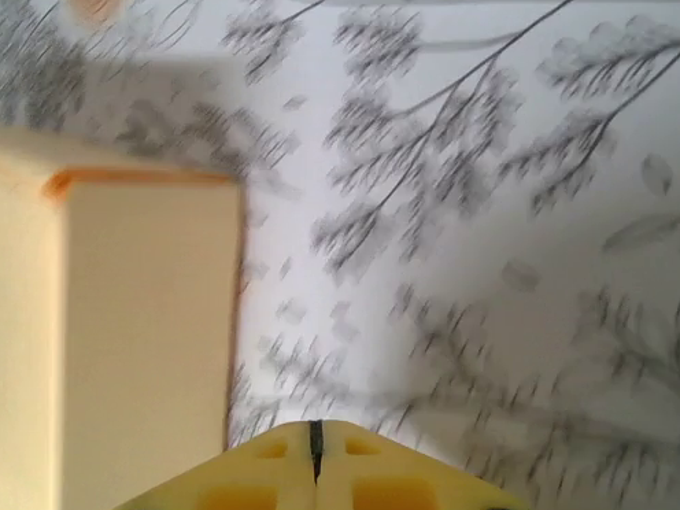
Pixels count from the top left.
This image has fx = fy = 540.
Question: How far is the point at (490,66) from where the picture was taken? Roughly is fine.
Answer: About 3 inches

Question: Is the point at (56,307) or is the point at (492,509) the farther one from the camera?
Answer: The point at (56,307)

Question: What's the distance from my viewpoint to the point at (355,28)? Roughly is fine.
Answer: About 4 inches

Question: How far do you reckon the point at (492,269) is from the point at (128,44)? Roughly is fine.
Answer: About 5 inches

